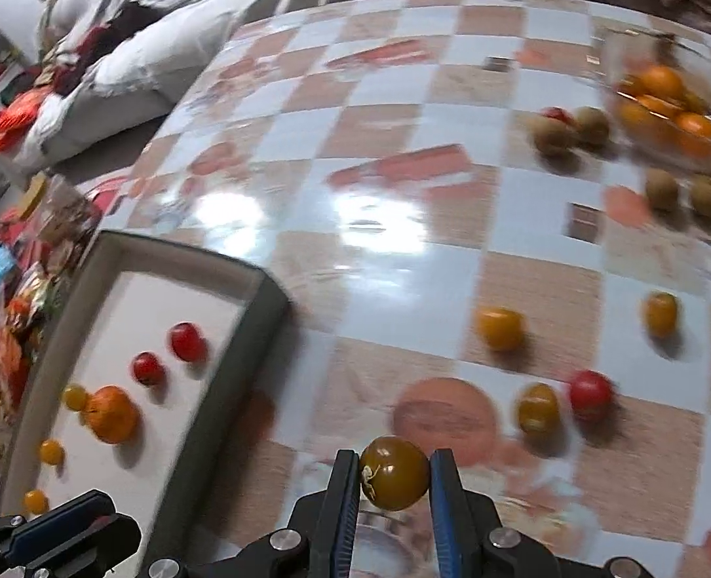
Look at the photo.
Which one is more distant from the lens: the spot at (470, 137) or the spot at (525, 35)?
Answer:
spot at (525, 35)
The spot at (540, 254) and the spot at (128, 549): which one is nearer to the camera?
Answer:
spot at (128, 549)
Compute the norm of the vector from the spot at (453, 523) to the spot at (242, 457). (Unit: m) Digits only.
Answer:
0.156
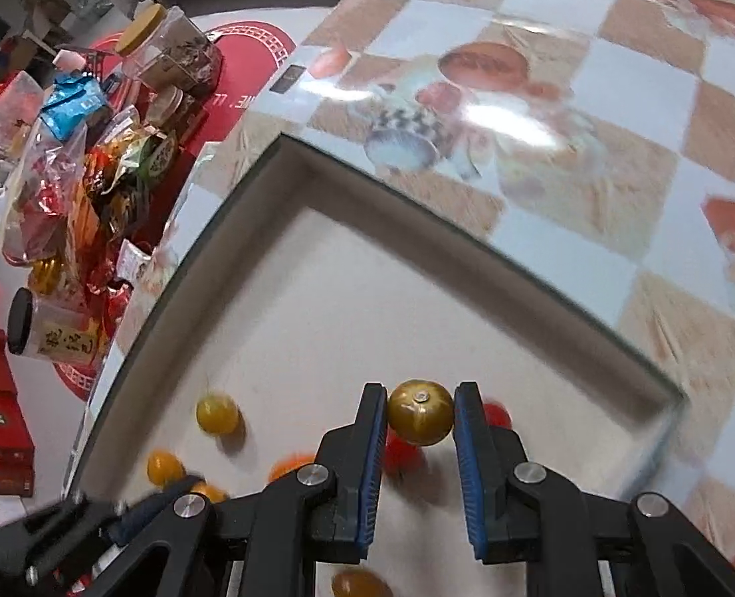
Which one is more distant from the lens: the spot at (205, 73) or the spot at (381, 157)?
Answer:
spot at (205, 73)
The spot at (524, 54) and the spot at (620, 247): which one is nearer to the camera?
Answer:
spot at (620, 247)
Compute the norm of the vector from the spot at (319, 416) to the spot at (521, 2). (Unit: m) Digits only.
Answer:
0.270
